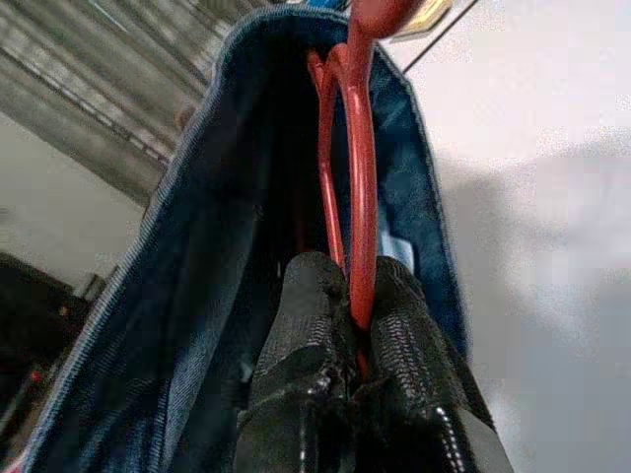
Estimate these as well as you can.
From where the picture was taken, the jeans at pixel (196, 246) is about 13.8 centimeters away.
From where the picture was taken, the spot at pixel (555, 256) is about 22.6 centimeters away.
From where the picture was taken, the spot at pixel (83, 392) is about 11.1 centimeters away.
From where the picture was taken, the spot at pixel (155, 394) is about 13.4 centimeters away.
From where the picture was taken, the spot at pixel (216, 314) is about 14.7 centimeters away.
From where the picture was taken, the spot at pixel (373, 357) is about 6.4 centimeters away.
The distance from the jeans at pixel (196, 246) to the spot at pixel (555, 256) is 19.9 centimeters.
